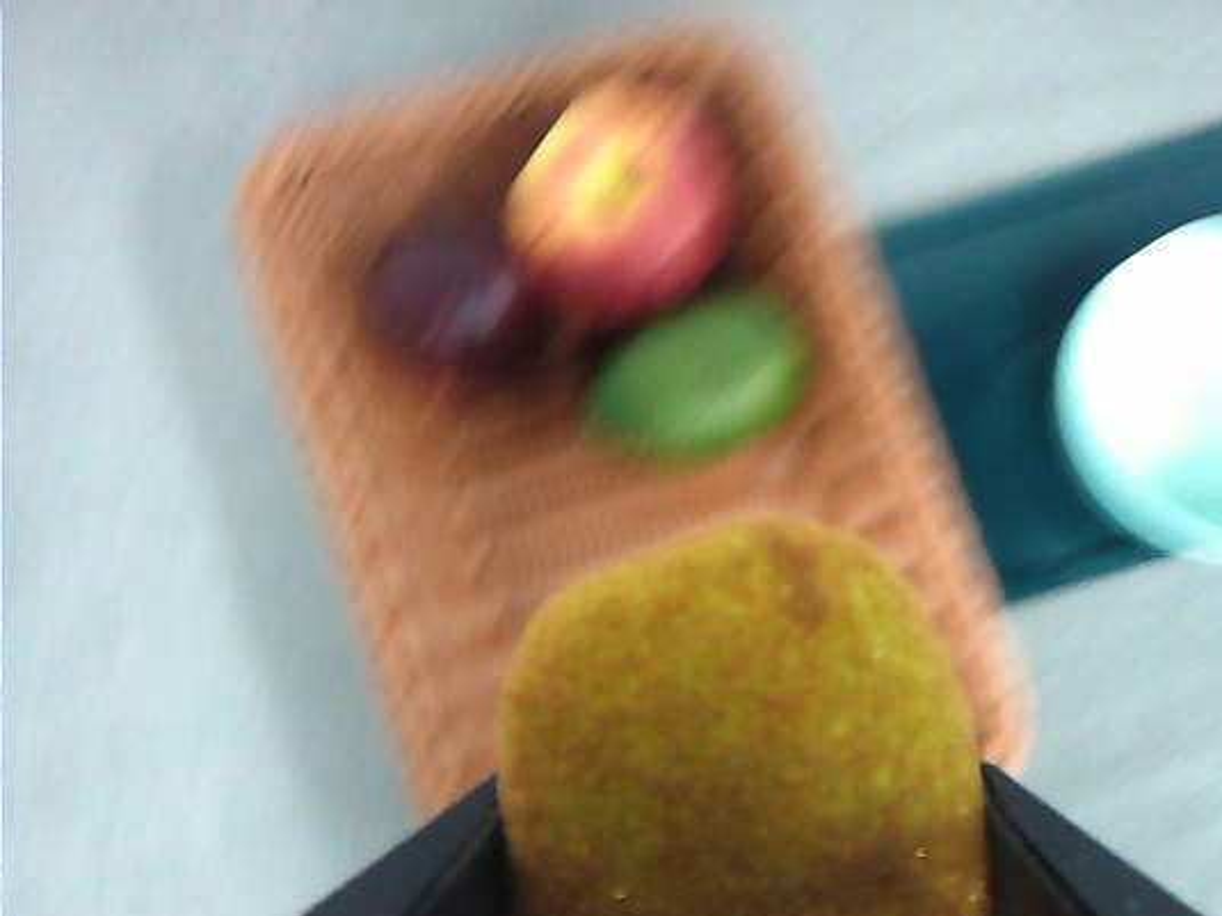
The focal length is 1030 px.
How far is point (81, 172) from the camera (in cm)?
41.7
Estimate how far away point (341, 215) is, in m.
0.37
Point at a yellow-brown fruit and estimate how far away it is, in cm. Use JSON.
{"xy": [745, 800], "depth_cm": 10.2}
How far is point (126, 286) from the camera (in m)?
0.41
